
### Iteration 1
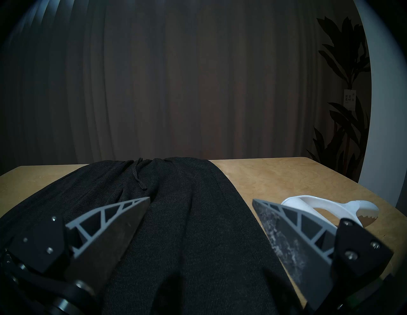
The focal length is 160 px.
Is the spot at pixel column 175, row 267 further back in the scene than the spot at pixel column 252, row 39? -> No.

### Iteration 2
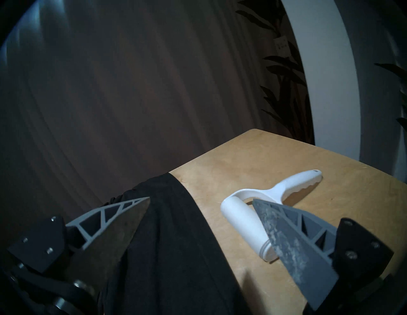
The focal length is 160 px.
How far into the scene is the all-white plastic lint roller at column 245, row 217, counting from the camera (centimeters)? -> 22.0 centimetres.
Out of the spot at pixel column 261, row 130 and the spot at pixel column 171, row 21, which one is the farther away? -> The spot at pixel column 171, row 21.
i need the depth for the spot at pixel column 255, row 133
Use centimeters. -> 54.2 centimetres.
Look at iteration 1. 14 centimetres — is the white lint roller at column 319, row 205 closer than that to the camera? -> No.
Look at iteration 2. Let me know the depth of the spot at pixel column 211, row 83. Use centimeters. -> 106.3 centimetres.
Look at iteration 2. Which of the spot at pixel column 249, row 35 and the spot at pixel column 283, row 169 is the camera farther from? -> The spot at pixel column 249, row 35.
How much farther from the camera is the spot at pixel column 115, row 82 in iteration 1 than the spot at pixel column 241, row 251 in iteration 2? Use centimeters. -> 80.9 centimetres.
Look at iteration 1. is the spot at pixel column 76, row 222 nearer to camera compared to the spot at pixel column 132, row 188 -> Yes.
